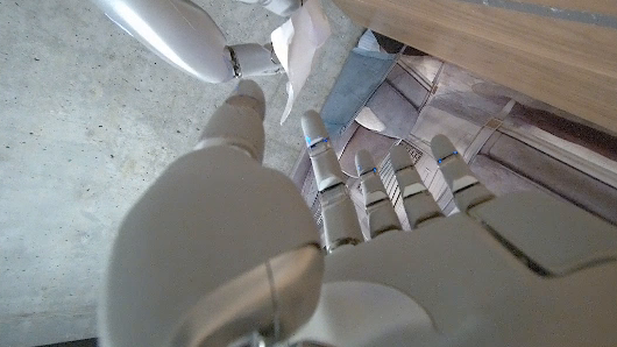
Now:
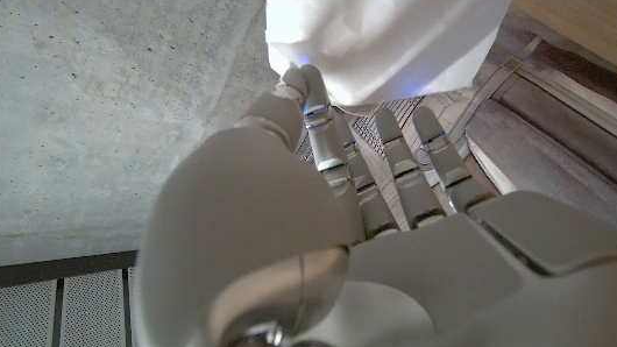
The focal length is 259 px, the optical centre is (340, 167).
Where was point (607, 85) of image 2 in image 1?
[579, 135]
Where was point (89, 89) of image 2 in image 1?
[122, 167]
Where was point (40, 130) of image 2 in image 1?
[73, 207]
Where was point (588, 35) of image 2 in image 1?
[551, 95]
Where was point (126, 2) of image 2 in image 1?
[164, 96]
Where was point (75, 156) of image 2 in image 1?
[99, 230]
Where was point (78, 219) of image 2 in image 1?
[90, 295]
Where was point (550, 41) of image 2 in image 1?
[522, 102]
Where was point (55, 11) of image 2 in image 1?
[107, 106]
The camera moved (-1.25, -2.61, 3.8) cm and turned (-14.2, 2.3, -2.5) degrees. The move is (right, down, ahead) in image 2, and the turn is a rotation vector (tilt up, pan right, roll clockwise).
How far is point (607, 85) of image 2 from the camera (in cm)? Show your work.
Same point in image 1: (579, 135)
Lens distortion: small, but non-square pixels can throw off triangulation
Depth ≈ 38.8 cm
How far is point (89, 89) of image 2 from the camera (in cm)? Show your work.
Same point in image 1: (122, 167)
Lens distortion: small
Without the rotation = (122, 167) rotated by (14.2, -2.3, 2.5) degrees = (97, 90)
Disparity in x = 97 − 89 = 8 px, too small to triangulate
Depth ≈ 71.9 cm
